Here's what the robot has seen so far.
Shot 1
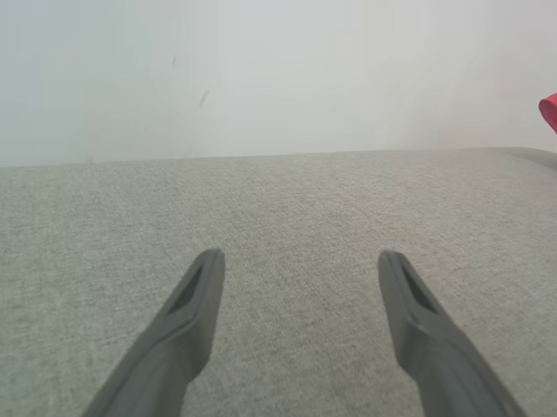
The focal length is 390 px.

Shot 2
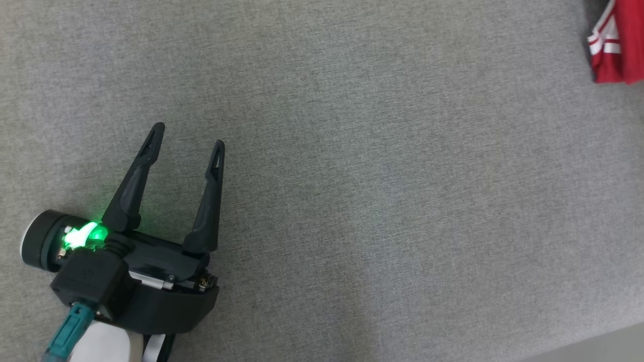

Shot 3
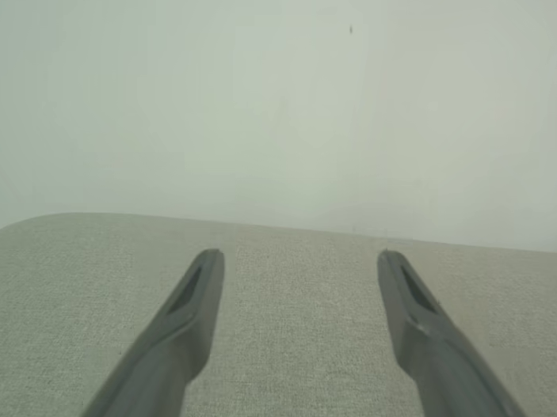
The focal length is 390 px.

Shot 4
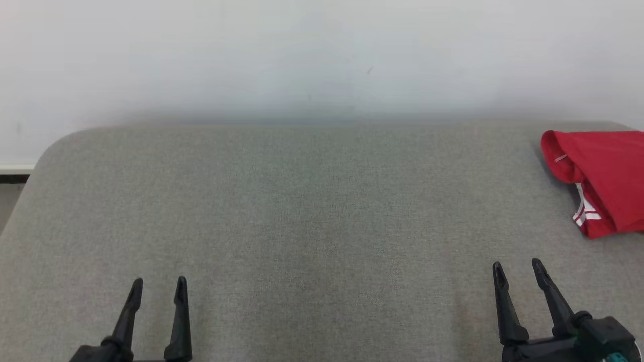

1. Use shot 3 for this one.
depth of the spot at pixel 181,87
The image puts the spot at pixel 181,87 at a depth of 615mm.
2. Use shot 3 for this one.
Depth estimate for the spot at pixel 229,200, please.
The image puts the spot at pixel 229,200 at a depth of 675mm.
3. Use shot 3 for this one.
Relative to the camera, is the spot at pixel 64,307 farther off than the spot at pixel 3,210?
no
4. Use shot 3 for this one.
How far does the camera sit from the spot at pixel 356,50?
The spot at pixel 356,50 is at a depth of 595mm.
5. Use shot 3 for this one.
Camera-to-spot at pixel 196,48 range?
By my estimate, the spot at pixel 196,48 is 597mm from the camera.
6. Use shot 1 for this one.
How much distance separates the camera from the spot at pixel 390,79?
From where the picture was taken, the spot at pixel 390,79 is about 589mm away.
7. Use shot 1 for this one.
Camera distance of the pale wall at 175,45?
The camera is separated from the pale wall at 175,45 by 430mm.
